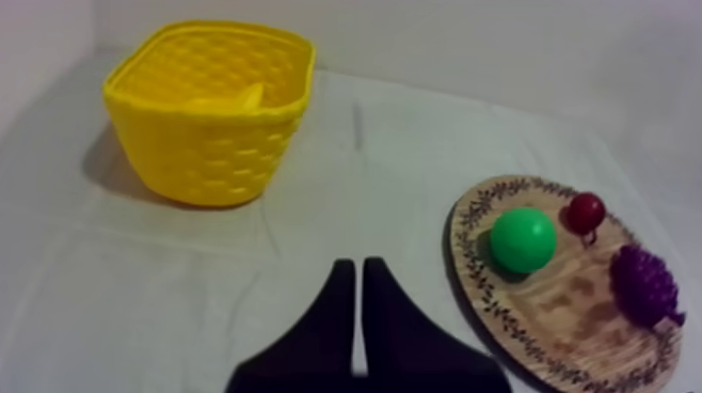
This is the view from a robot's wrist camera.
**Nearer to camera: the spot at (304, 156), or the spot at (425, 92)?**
the spot at (304, 156)

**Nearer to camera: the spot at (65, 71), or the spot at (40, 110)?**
the spot at (40, 110)

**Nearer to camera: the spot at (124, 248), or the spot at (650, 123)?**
the spot at (124, 248)

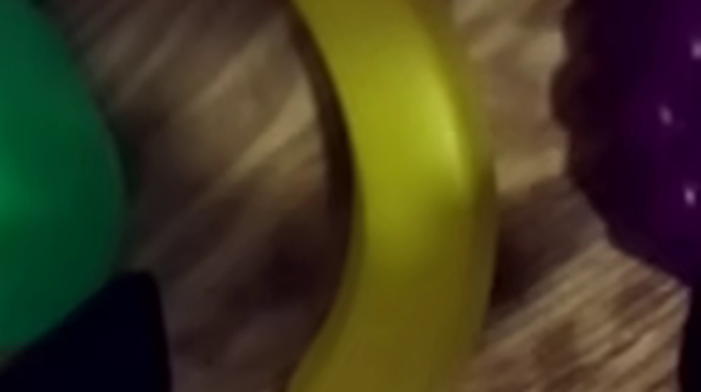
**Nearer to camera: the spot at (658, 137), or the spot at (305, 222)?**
the spot at (658, 137)

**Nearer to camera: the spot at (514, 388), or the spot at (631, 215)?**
the spot at (631, 215)

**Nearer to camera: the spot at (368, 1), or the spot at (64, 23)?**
the spot at (368, 1)

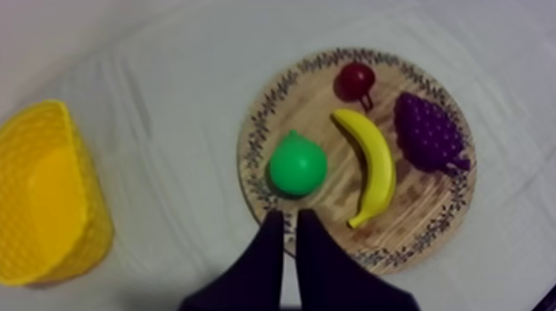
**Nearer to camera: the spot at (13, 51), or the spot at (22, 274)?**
the spot at (22, 274)

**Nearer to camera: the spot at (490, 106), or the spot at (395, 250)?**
the spot at (395, 250)

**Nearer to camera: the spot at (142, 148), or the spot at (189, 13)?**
the spot at (142, 148)

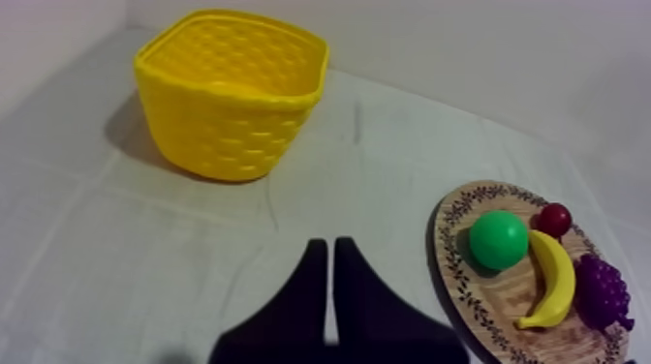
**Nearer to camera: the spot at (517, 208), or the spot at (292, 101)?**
the spot at (292, 101)

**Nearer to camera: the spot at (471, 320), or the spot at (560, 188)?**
the spot at (471, 320)

